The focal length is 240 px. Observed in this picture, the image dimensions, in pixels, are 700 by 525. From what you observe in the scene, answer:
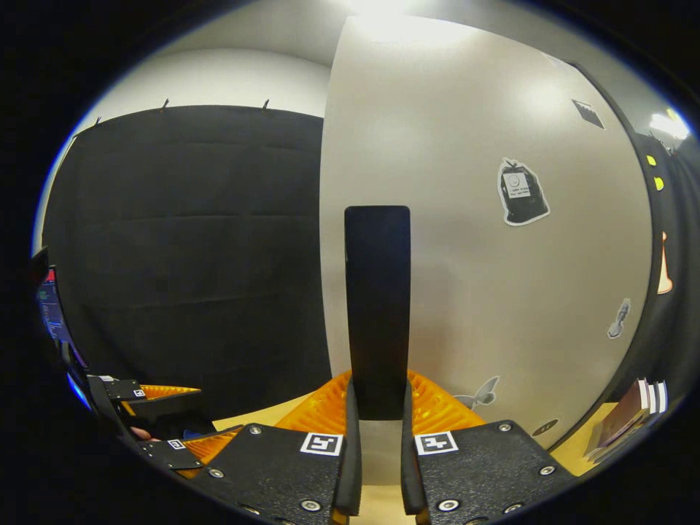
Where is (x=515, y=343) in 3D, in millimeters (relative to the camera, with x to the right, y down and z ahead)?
(106, 60, 115)

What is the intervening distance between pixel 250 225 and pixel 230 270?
19.6 cm

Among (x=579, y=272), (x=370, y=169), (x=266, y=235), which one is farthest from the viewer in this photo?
(x=266, y=235)

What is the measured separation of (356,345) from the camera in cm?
11.9

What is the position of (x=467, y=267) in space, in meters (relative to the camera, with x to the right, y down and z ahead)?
(0.072, 0.004, 0.131)

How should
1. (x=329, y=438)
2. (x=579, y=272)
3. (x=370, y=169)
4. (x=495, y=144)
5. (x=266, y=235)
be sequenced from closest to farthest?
(x=329, y=438) → (x=579, y=272) → (x=495, y=144) → (x=370, y=169) → (x=266, y=235)

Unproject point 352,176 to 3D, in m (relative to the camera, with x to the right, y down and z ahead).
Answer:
(0.000, -0.072, 0.163)

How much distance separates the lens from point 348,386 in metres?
0.119

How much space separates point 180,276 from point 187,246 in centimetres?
11.9

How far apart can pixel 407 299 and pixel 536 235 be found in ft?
0.306

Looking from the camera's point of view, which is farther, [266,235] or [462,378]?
[266,235]

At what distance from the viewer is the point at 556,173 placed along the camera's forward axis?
0.311ft

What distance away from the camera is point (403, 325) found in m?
0.114

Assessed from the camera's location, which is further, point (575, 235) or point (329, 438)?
point (575, 235)

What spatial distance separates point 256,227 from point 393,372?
0.811 m

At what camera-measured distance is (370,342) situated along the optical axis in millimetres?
118

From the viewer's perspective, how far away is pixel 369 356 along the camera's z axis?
119 mm

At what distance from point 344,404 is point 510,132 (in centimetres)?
21.8

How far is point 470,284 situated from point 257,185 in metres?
0.855

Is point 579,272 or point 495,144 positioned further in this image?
point 495,144

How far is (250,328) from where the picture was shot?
80.4cm

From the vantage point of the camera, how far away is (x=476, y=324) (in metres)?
0.129

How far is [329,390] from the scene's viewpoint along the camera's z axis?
0.374 ft
